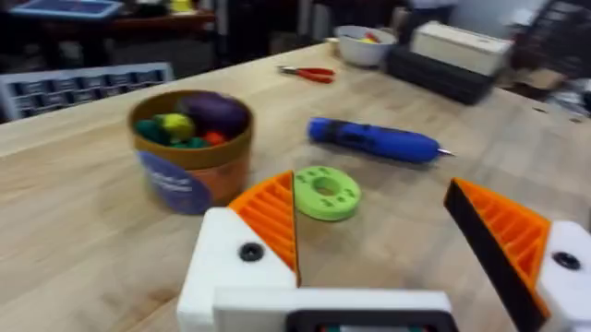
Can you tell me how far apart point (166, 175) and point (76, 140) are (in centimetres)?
22.8

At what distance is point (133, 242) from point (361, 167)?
1.053 ft

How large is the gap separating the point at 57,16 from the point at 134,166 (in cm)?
108.0

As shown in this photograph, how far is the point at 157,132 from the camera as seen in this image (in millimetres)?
367

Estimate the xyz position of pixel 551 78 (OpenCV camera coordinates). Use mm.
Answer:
(992, -347, 1287)

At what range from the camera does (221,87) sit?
675mm

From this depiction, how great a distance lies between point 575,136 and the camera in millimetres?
687

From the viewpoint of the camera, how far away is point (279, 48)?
2.583m

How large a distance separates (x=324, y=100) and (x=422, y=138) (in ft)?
0.774

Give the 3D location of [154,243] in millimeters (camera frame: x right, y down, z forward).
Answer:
(-144, 78, 351)

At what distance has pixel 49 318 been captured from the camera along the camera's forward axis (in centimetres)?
28.0

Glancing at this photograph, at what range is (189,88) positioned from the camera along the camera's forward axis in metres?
0.656

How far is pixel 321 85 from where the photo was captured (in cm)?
74.6

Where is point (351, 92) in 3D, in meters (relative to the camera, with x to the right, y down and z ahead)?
(0.127, -0.167, 0.732)

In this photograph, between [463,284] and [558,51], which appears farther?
[558,51]

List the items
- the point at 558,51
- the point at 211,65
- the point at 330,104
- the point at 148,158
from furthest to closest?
the point at 211,65, the point at 558,51, the point at 330,104, the point at 148,158

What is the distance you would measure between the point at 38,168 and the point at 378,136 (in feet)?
1.508

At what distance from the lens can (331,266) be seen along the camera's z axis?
356mm

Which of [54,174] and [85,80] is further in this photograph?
[85,80]

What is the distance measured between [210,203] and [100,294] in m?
0.133

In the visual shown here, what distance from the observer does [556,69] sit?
1580mm

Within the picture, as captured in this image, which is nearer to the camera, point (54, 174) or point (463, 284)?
point (463, 284)

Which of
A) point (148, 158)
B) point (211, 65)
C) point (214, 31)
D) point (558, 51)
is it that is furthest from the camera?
point (211, 65)
